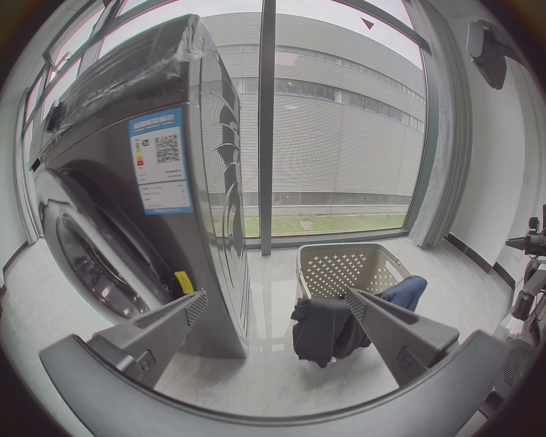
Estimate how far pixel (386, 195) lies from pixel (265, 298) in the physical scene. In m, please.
1.247 metres
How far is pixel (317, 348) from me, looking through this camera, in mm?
299 millimetres
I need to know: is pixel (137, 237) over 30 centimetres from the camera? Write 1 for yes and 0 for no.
0
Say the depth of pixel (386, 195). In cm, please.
108.0 centimetres
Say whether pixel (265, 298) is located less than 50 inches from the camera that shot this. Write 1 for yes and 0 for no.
1
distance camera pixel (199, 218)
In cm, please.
15.9 centimetres
